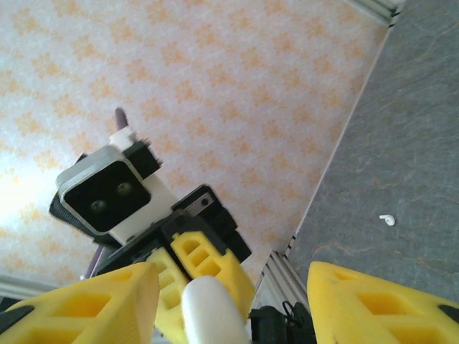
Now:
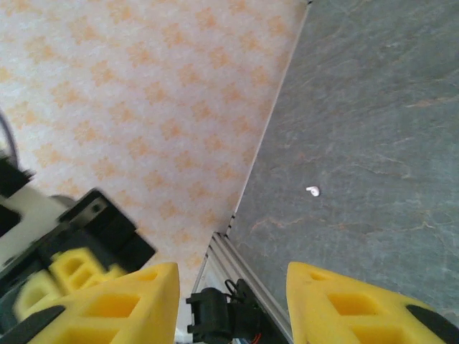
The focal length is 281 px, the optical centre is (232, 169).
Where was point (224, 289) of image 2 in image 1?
[281, 310]
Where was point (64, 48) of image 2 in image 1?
[156, 69]
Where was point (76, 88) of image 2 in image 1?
[161, 104]
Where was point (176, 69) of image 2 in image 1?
[250, 90]
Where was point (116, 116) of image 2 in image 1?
[192, 131]
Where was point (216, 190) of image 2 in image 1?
[279, 209]
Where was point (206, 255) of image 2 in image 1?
[262, 273]
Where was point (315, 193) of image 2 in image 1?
[390, 222]
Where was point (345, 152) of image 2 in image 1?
[428, 181]
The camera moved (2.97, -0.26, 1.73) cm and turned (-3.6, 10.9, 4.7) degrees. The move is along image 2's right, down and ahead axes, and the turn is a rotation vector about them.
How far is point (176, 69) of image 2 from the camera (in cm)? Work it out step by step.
Same point in image 1: (250, 90)
Lens distortion: small
With the camera's turn undone = (250, 90) rotated by (3.6, -10.9, -4.7) degrees = (189, 71)
Parallax in x = 189 - 176 = 13 px
Pixels from centre = 189 - 232 = -43 px
Depth = (focal length × move right - pixels from centre × move ahead) / parallax = (281 × 2.97 - (-43) × 1.73) / 13 = (834.57 - (-74.39)) / 13 = 908.96 / 13 = 69.9 cm
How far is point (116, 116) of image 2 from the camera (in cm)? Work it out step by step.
Same point in image 1: (192, 131)
Lens distortion: small
With the camera's turn undone = (192, 131) rotated by (3.6, -10.9, -4.7) degrees = (131, 116)
Parallax in x = 131 - 116 = 15 px
Pixels from centre = 131 - 232 = -101 px
Depth = (focal length × move right - pixels from centre × move ahead) / parallax = (281 × 2.97 - (-101) × 1.73) / 15 = (834.57 - (-174.73)) / 15 = 1009.3 / 15 = 67.3 cm
